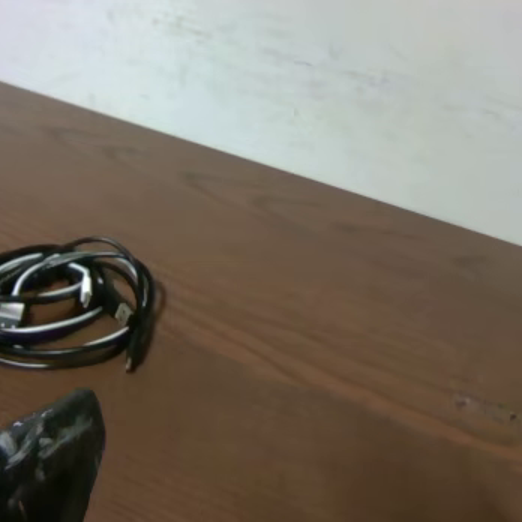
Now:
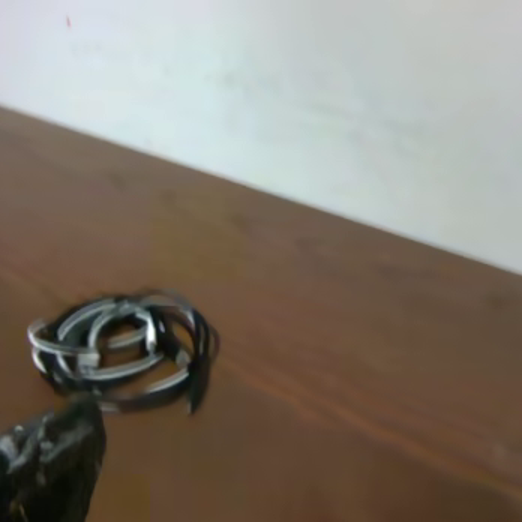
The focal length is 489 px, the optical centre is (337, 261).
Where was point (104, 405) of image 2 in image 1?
[27, 362]
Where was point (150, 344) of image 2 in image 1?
[85, 296]
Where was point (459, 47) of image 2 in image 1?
out of view
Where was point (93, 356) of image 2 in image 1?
[17, 309]
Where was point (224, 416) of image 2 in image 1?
[168, 372]
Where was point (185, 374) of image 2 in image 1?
[124, 329]
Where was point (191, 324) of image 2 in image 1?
[133, 276]
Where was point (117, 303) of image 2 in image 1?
[45, 253]
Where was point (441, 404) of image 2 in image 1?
[408, 360]
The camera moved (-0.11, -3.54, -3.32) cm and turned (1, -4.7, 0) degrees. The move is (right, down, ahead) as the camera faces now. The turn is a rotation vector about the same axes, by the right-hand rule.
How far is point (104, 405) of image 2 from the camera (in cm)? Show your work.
Same point in image 1: (27, 362)
Lens distortion: small
Without the rotation = (27, 362) rotated by (-1, 4.7, 0) degrees = (80, 366)
Shift in y = 366 − 405 = -39 px
Pixels from centre = 366 − 261 = 105 px
Depth = (focal length × move down − pixels from centre × move ahead) ÷ shift = (489 × (-3.54) − 105 × (-3.32)) ÷ (-39) = (-1731.06 − (-348.6)) ÷ (-39) = -1382.46 ÷ (-39) = 35.4 cm
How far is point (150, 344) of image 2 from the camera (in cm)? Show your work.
Same point in image 1: (85, 296)
Lens distortion: small
Without the rotation = (85, 296) rotated by (-1, 4.7, 0) degrees = (134, 303)
Shift in y = 303 − 344 = -41 px
Pixels from centre = 303 − 261 = 42 px
Depth = (focal length × move down − pixels from centre × move ahead) ÷ shift = (489 × (-3.54) − 42 × (-3.32)) ÷ (-41) = (-1731.06 − (-139.44)) ÷ (-41) = -1591.62 ÷ (-41) = 38.8 cm
